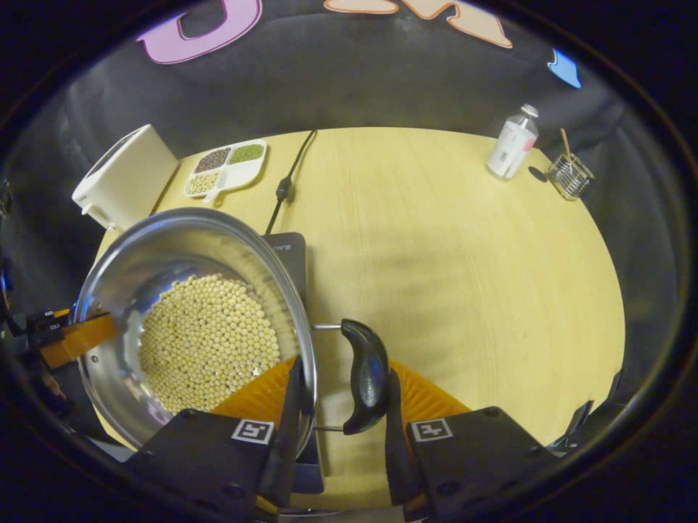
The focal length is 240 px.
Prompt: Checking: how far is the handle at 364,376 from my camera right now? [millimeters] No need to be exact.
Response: 108

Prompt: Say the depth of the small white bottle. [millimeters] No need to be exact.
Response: 272

